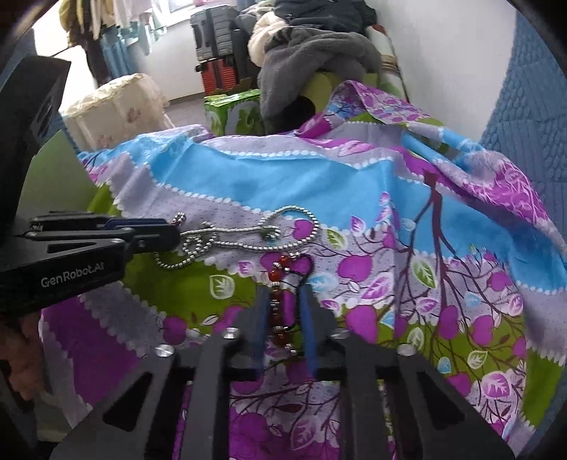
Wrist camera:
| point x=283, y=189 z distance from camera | 7.2 in |
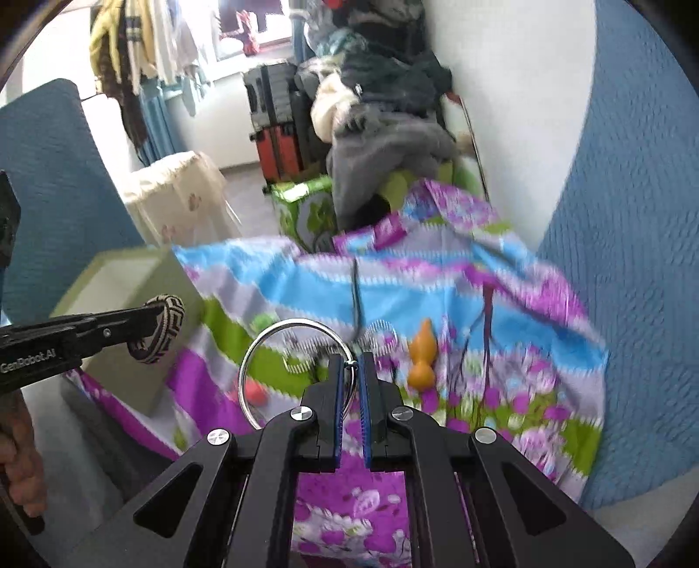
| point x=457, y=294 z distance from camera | 12.1 in |
